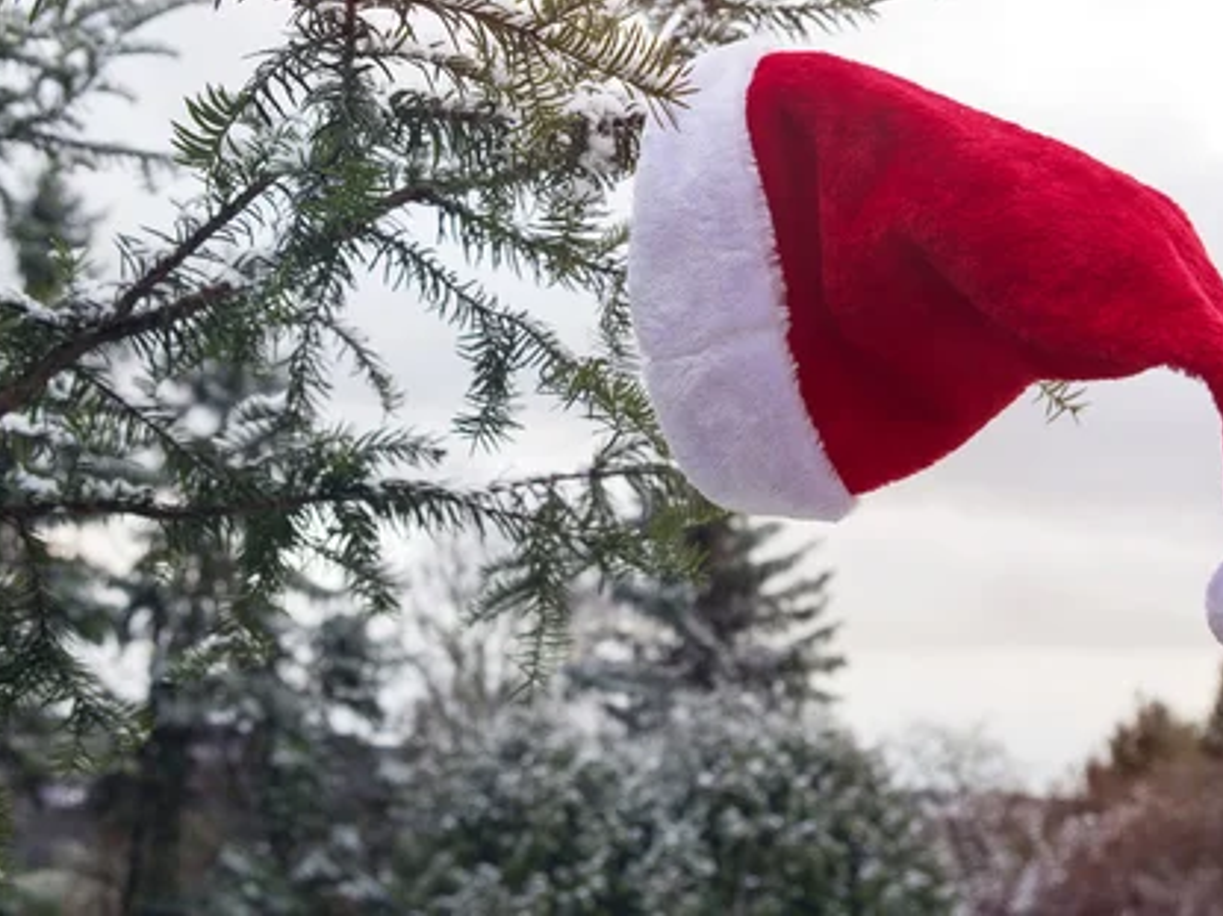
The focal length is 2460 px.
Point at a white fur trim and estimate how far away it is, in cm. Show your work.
Position in the image: (723, 307)
Edges: (699, 60), (758, 513)
Size in the image = √((758 − 699)² + (513 − 60)²) = 457 px
True size ≈ 25.0 cm
Distance = focal length × true size ÷ size in the image = 2460 × 25.0 ÷ 457 = 134.6 cm
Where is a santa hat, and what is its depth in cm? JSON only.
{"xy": [923, 304], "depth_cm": 133.2}
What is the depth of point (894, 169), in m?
1.32
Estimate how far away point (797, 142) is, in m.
1.39
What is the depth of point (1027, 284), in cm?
126.0
